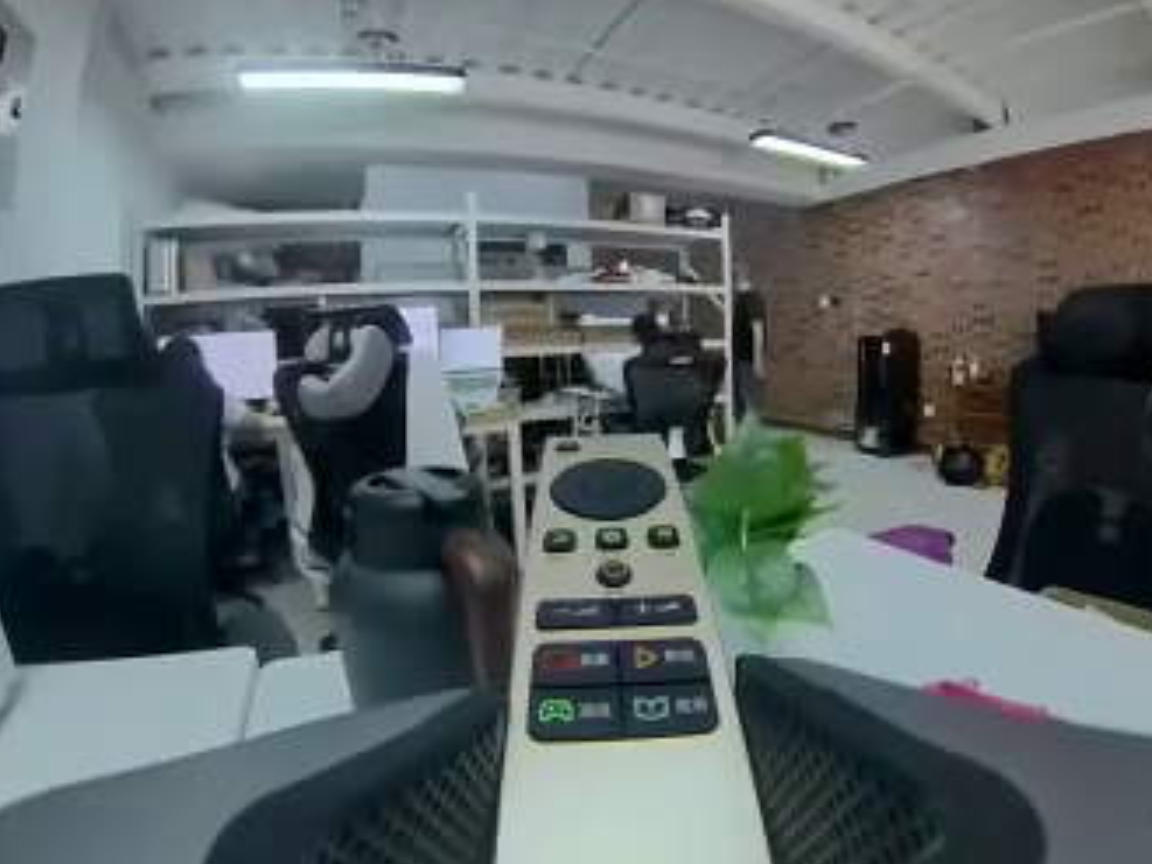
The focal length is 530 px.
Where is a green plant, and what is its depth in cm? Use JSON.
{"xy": [761, 515], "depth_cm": 39.8}
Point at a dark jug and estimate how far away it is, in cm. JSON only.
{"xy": [411, 592], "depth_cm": 30.2}
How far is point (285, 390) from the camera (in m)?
1.459
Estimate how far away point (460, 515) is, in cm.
32.1
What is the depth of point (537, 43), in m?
2.860
